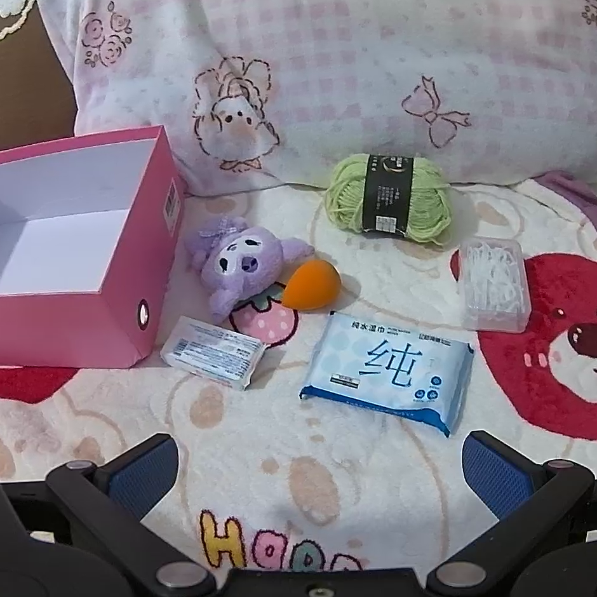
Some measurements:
length (the blue wet-wipe pack) ... 12.5 centimeters.
